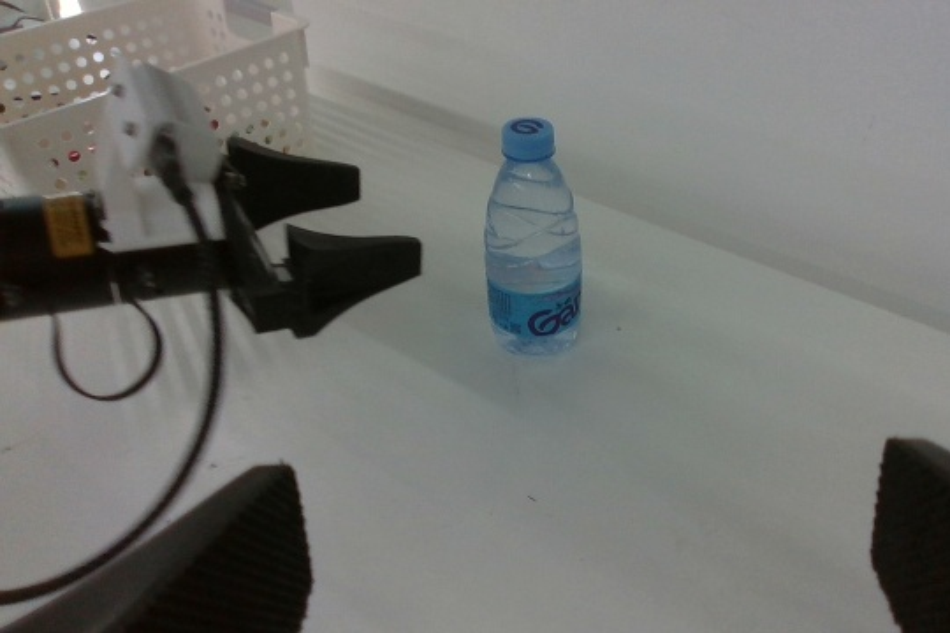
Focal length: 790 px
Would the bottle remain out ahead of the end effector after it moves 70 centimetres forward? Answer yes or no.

no

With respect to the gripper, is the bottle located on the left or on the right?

left

